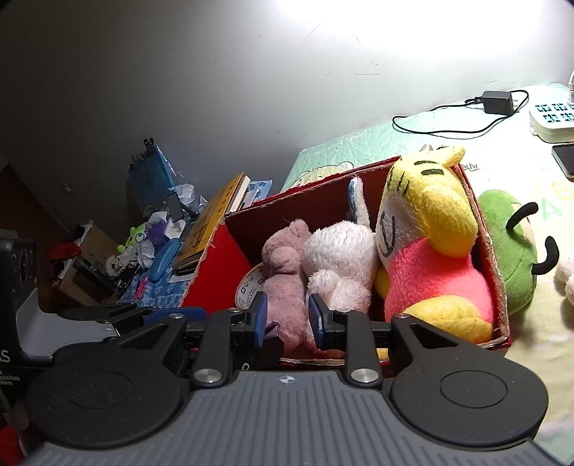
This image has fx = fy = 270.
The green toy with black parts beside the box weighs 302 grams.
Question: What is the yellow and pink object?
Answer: A plush toy.

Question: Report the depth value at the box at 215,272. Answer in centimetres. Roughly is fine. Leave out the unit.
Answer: 32

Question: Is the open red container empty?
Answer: No, it isn't.

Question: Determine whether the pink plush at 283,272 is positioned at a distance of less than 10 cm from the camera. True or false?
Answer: False

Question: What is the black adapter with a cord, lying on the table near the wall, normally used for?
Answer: It is used to supply power to an electronic device.

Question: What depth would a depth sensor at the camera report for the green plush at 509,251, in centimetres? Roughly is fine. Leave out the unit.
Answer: 17

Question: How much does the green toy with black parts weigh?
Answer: 302 grams.

